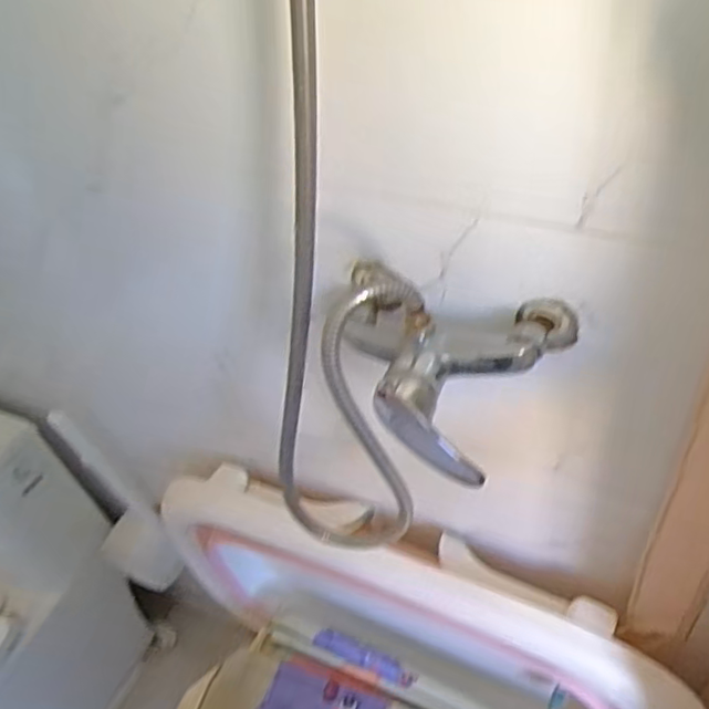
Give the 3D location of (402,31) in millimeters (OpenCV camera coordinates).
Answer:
(33, -203, 438)

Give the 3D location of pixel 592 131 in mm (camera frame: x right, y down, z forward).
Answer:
(150, -139, 417)

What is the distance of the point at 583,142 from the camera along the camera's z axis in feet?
1.393

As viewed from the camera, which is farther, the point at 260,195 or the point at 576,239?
the point at 260,195

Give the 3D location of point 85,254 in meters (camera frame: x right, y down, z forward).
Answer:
(-0.406, -0.156, 1.147)

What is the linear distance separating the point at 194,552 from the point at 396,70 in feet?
2.705

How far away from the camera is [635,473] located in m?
0.617

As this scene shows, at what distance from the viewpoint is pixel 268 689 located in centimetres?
104.1

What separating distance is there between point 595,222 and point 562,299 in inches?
3.17

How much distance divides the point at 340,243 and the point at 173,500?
59.0cm

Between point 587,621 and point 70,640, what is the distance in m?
1.042

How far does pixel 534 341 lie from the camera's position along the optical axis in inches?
20.19

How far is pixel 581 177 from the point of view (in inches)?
17.38

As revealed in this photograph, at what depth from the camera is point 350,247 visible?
1.931ft

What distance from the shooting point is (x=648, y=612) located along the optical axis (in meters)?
0.755

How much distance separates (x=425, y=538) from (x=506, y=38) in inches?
24.45

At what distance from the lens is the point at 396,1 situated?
0.423m

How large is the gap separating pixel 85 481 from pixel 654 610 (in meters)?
0.948

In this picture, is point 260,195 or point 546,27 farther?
point 260,195

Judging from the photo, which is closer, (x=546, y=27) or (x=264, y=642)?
(x=546, y=27)

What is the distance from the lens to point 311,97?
0.417m

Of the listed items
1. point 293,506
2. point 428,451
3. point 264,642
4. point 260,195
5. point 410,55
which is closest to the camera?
point 410,55

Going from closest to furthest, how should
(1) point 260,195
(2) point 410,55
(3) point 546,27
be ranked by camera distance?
(3) point 546,27 → (2) point 410,55 → (1) point 260,195
